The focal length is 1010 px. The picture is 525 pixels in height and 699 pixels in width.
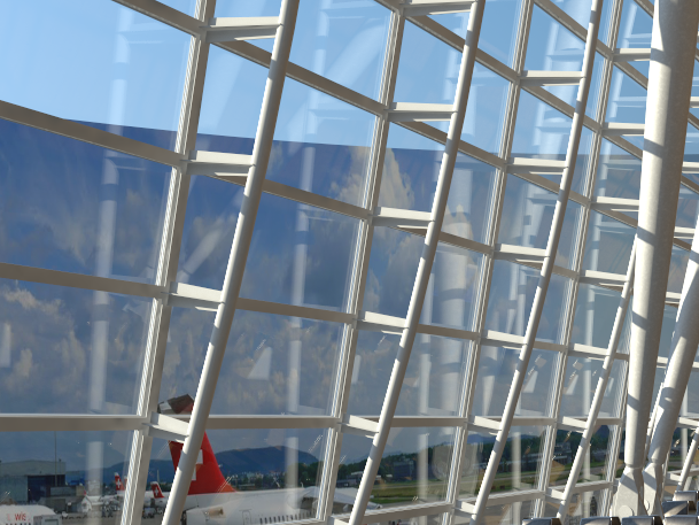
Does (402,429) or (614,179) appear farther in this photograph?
(614,179)

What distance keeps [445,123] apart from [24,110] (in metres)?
5.70

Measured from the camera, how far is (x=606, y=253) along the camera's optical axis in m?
16.1

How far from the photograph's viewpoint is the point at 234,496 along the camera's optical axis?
963 cm

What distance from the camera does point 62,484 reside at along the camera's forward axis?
8.04 m

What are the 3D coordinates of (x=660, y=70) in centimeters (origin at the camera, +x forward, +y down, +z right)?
(1292, -243, 396)

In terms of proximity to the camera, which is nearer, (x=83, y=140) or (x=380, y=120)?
(x=83, y=140)

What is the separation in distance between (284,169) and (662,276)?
597cm

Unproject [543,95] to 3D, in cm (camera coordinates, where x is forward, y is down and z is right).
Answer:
(1366, -222, 260)

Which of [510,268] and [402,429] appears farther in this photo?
[510,268]

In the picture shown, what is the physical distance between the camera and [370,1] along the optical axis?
1062 cm

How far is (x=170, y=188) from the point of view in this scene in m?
8.69

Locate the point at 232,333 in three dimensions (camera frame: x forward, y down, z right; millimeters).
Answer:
(9423, 664, -1080)

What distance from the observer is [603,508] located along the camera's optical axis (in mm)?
17078

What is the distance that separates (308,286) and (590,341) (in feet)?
23.5

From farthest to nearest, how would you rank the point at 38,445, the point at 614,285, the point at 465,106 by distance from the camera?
1. the point at 614,285
2. the point at 465,106
3. the point at 38,445

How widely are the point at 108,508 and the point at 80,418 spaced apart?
91 centimetres

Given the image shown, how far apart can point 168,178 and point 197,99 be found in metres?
0.72

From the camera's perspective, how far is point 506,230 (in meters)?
13.4

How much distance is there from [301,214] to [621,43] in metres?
7.85

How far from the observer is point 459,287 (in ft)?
41.2

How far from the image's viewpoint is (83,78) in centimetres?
792

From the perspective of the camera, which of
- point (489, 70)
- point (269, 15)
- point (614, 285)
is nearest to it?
point (269, 15)
